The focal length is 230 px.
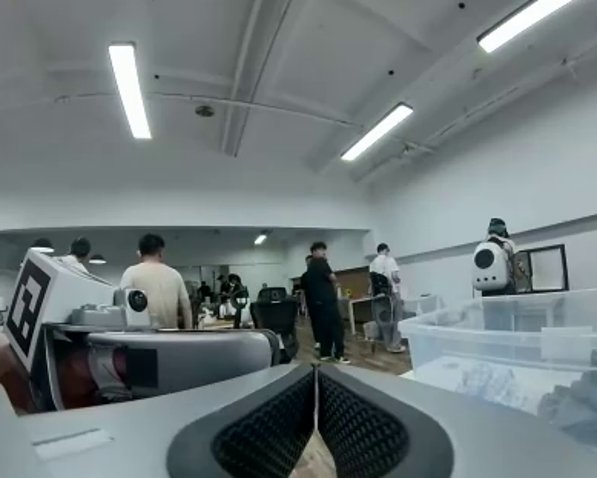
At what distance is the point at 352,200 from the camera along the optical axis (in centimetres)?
453.8

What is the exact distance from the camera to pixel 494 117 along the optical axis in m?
2.308

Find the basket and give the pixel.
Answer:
(547,326)

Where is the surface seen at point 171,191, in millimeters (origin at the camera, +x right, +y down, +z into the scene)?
(-1942, -731, 3307)

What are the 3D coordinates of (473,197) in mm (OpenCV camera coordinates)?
(2459, -614, 2753)

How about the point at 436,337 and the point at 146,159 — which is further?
the point at 146,159

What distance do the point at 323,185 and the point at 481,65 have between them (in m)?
3.117

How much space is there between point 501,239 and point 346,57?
243.0 cm

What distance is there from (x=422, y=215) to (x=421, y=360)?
3.689 metres

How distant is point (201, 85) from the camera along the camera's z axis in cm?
249.2

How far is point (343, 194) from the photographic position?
176.58 inches

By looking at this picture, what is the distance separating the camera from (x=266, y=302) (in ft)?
7.561

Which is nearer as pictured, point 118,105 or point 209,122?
point 118,105

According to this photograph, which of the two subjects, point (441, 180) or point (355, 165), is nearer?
point (441, 180)

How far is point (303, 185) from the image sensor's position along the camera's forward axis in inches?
164.70

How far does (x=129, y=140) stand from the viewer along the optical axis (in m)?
3.122

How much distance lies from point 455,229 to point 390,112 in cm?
202.6

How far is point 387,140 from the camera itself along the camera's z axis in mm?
3576
